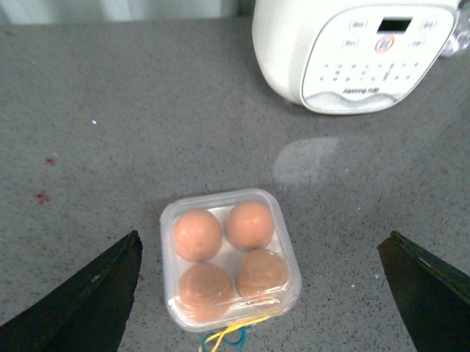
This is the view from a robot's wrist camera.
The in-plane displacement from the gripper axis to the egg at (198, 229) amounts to 4cm to the left and 7cm down.
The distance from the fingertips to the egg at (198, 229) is 13cm.
